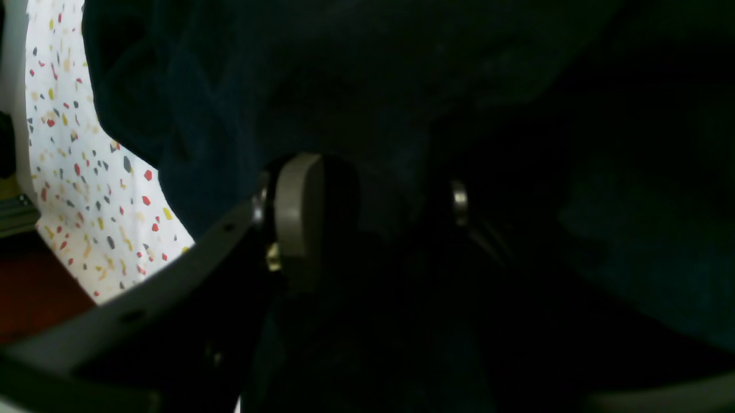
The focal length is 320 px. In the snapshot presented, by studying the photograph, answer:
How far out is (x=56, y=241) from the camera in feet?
1.289

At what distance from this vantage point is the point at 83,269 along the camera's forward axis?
0.366 m

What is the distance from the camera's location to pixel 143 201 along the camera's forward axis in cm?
26.2

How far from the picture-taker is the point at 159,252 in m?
0.266

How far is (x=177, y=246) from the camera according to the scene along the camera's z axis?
0.814 ft

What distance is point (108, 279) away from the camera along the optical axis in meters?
0.335

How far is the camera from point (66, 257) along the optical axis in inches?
15.33

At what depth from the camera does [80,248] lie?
358 millimetres
